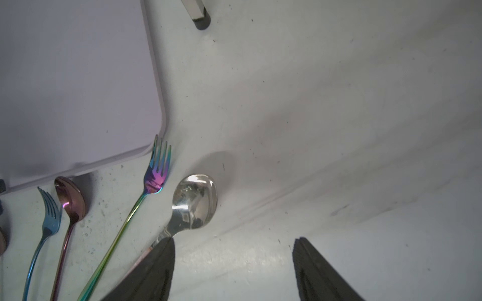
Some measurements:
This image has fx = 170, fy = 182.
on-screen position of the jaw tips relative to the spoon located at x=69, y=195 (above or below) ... Below
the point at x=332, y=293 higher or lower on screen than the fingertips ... Lower
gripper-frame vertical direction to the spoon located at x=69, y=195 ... Down
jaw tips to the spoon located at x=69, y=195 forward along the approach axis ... 74 mm
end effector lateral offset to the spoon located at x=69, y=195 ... Left: 175 mm
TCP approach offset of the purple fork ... 71 mm
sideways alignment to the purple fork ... Left: 76 mm
